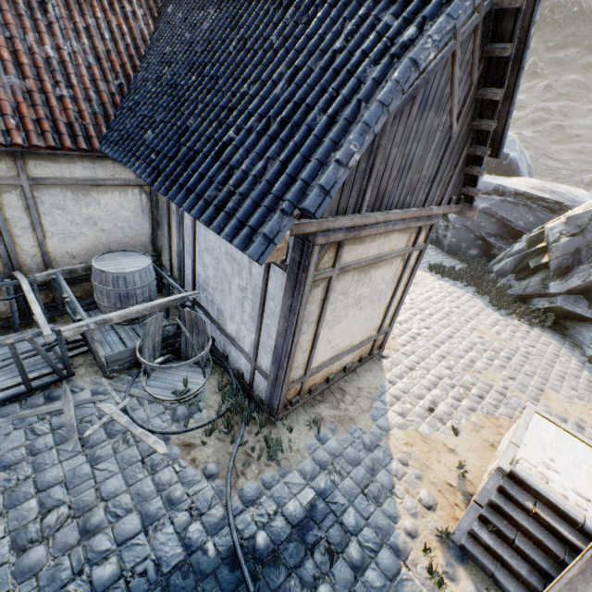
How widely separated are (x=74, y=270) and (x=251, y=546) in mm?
4996

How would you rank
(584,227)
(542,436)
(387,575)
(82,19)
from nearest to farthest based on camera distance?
(387,575) → (542,436) → (82,19) → (584,227)

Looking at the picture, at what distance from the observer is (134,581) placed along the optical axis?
279 cm

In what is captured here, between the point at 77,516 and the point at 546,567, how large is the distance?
499cm

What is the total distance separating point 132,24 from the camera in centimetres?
561

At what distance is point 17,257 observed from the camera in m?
4.77

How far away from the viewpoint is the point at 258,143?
281cm

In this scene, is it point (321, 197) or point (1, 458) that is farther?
point (1, 458)

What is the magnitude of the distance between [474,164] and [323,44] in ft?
10.4

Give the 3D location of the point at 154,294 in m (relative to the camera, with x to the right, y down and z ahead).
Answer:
(-2.71, -0.03, 5.66)

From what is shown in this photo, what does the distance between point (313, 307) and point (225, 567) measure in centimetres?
284

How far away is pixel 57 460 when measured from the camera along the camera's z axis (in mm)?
3535

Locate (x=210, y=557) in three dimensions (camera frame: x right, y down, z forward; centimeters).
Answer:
(-88, 267, 303)

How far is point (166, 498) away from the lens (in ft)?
11.2

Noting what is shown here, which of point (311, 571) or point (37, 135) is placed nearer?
point (311, 571)

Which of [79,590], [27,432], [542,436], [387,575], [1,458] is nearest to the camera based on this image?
[79,590]

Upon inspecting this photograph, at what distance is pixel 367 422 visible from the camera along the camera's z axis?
477 cm

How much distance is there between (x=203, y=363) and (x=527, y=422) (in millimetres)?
5032

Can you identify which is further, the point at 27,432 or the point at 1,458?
the point at 27,432

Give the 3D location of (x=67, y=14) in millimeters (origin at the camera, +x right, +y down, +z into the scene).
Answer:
(-3849, -4754, 4996)

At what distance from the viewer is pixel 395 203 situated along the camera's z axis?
384cm

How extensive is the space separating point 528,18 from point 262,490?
19.7ft

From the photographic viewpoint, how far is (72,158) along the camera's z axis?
4641 mm
